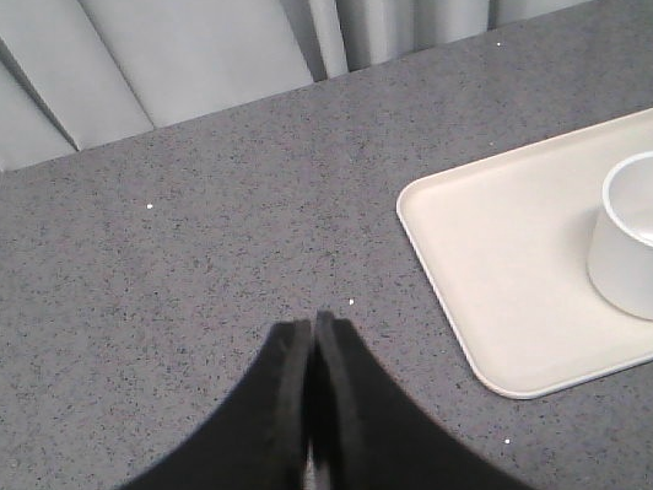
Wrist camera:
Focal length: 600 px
From the camera's point of view, which is nearer: the spot at (397, 450) or the spot at (142, 448)? Format: JSON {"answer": "spot at (397, 450)"}
Out of the spot at (308, 166) and the spot at (419, 387), which one is the farther away? Format: JSON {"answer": "spot at (308, 166)"}
How far into the scene is the spot at (65, 166), counting from the camera in centimetres? Format: JSON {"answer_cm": 66.1}
Let me know the depth of the spot at (524, 206). (Unit: centimetres) Format: JSON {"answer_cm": 52.5}
Find the depth of the spot at (474, 240). (Unit: centimetres) Format: JSON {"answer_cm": 51.4}
